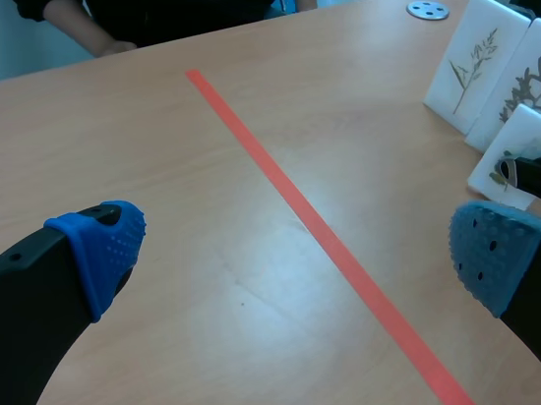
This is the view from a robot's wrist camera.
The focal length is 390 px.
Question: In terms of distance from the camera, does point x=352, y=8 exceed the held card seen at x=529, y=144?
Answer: yep

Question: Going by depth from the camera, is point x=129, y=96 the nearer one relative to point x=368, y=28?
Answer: yep

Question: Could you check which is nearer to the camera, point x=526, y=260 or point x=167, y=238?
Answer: point x=526, y=260

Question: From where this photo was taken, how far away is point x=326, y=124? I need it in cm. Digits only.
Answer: 48.1

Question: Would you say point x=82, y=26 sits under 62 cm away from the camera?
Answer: nope

